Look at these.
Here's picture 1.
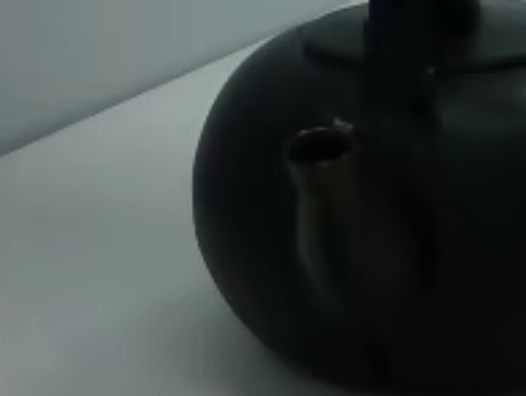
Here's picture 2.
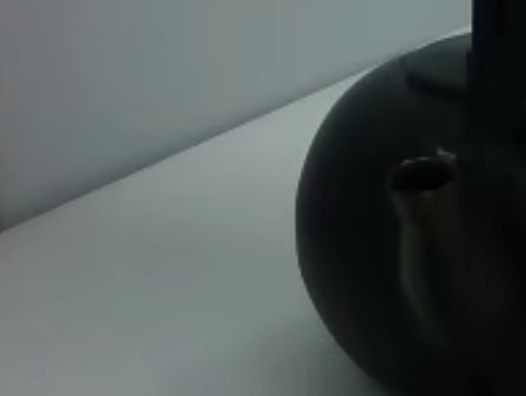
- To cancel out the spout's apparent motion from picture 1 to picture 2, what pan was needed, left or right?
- right
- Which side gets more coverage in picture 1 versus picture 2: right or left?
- right
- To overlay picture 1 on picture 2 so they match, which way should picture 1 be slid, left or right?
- right
